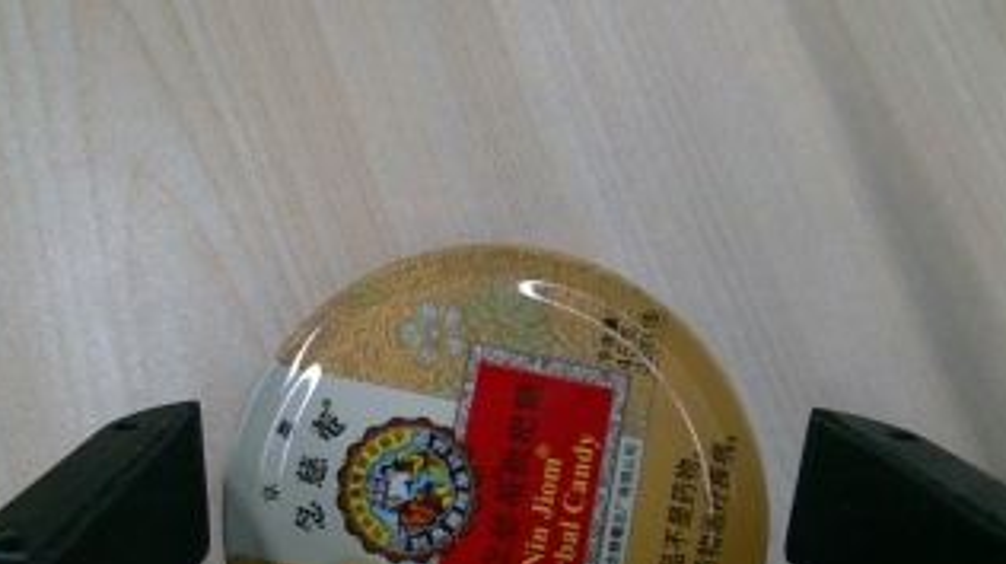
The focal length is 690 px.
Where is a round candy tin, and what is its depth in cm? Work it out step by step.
Pixel: (498, 498)
Edge pixels: (227, 503), (765, 503)
Apparent size = 765 - 227 = 538 px
Actual size ~ 6.9 cm
Distance from the camera = focal length * actual size / apparent size = 690 * 6.9 / 538 = 8.8 cm
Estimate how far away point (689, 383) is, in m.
0.09
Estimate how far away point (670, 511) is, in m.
0.09
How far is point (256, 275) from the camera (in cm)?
11.7
